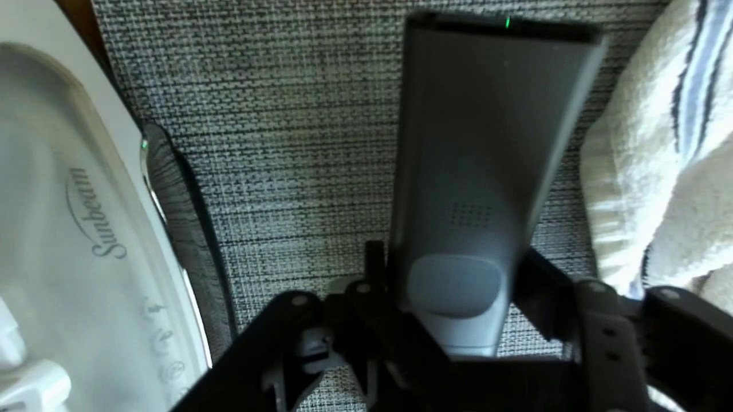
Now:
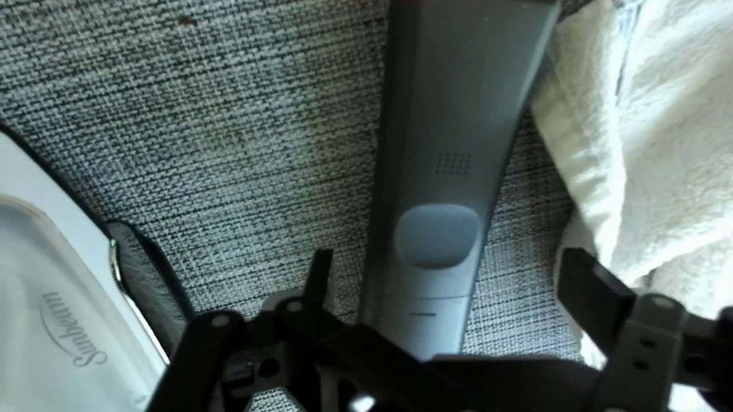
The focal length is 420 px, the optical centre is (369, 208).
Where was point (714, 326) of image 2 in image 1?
on the gripper
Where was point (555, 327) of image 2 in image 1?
hidden
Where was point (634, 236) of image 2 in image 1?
[700, 232]
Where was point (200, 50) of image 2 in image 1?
out of view
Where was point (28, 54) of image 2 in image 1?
out of view
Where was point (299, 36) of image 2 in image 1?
out of view
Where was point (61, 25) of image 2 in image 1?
out of view
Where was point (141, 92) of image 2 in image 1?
out of view
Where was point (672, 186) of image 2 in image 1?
out of view
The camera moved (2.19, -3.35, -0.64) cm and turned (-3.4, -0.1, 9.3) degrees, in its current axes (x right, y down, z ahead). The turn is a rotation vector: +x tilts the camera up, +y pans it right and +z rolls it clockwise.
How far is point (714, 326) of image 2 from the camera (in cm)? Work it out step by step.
In image 1: it moves with the camera, so can't triangulate
Depth by eye ≈ 11.2 cm
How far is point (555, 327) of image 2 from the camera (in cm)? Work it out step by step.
In image 1: hidden, so can't triangulate
Depth by eye ≈ 21.9 cm
